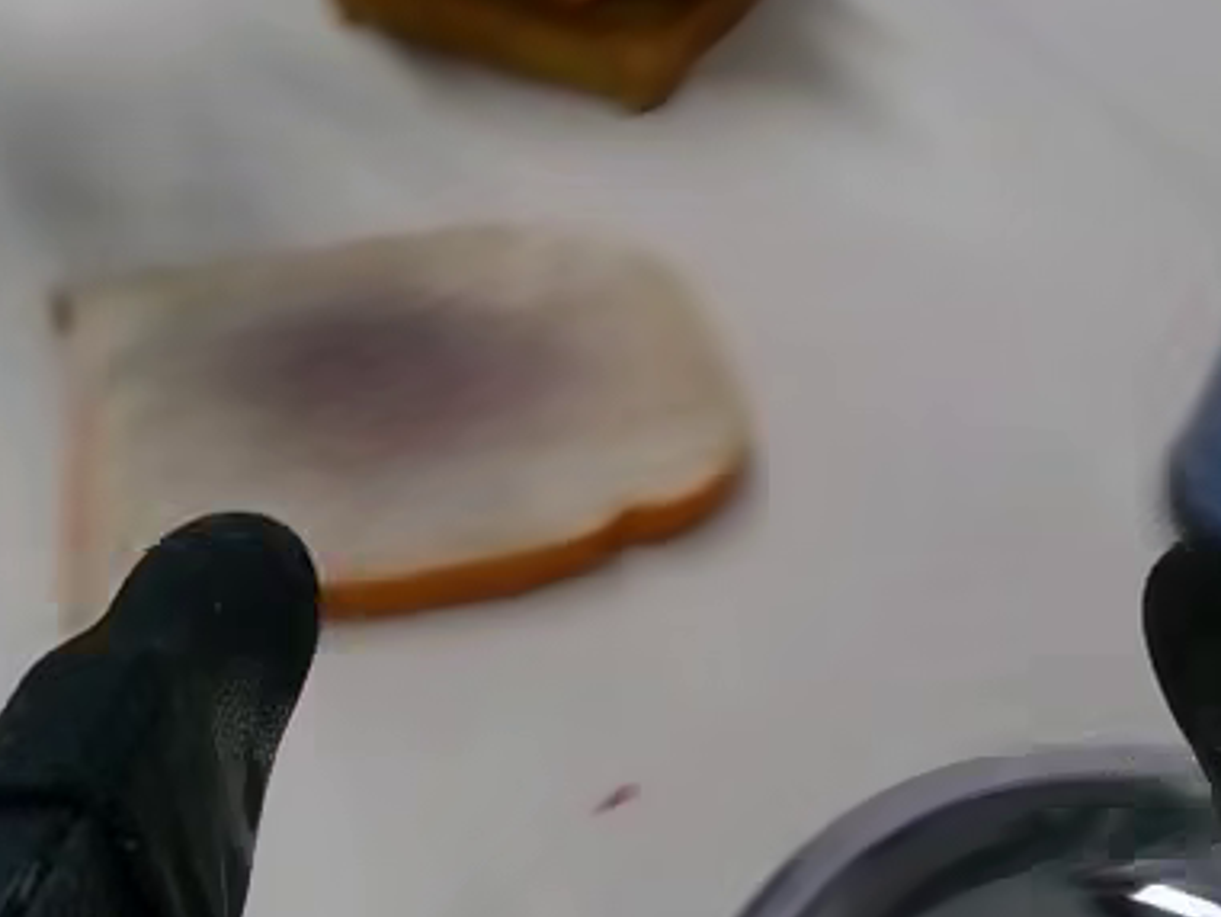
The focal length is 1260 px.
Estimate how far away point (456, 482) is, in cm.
23.4
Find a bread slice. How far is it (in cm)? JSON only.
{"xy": [475, 412], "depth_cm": 24.8}
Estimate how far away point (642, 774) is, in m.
0.21
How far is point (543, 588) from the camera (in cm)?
23.6
